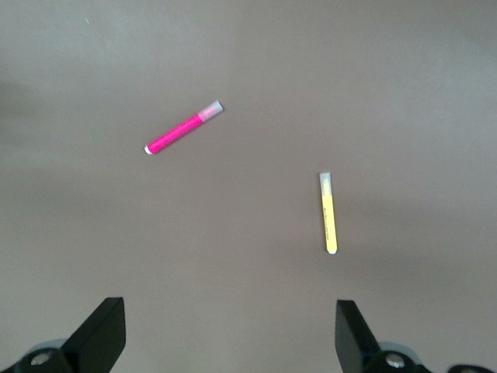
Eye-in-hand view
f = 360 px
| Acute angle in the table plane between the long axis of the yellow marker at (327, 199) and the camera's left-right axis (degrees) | 81 |
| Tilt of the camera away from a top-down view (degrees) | 13 |
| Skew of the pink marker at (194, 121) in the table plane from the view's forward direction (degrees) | 54 |
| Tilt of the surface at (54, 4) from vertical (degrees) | 90 |
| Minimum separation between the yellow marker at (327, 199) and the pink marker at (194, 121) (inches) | 7 |
